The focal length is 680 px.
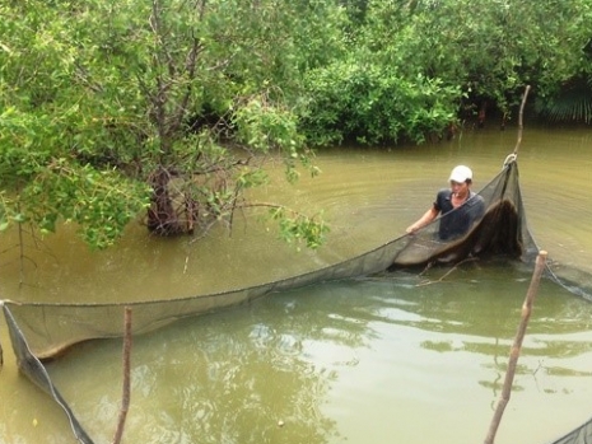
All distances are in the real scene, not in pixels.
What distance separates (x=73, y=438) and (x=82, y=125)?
2.53 meters

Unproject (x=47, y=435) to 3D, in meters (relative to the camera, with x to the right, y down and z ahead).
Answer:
(-1.44, 1.24, 3.98)

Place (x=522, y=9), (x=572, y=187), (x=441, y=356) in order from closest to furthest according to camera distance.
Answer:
(x=441, y=356)
(x=572, y=187)
(x=522, y=9)

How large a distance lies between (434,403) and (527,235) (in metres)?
2.53

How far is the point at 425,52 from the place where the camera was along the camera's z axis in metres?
11.1

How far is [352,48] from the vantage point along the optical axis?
11.5 m

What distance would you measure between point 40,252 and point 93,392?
2641 mm

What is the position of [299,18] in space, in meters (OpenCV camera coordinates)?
(0.03, -1.80, 6.02)

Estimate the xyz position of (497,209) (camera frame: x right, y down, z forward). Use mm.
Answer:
(1780, -113, 5990)

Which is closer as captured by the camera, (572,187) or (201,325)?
(201,325)

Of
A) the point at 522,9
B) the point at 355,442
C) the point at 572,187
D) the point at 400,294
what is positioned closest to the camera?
the point at 355,442

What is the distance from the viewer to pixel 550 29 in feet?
37.1

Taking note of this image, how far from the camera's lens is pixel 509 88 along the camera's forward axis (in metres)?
12.1

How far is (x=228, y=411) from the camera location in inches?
167

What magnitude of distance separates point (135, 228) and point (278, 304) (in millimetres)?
2602

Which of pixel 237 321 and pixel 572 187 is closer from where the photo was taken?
pixel 237 321

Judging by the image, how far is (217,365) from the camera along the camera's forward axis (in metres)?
4.76

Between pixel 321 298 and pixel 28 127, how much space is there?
8.33 feet

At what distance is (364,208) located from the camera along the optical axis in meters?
8.22

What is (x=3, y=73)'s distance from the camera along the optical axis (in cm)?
534

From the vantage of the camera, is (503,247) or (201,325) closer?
(201,325)

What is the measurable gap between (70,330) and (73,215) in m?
1.12

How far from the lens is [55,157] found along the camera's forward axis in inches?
213
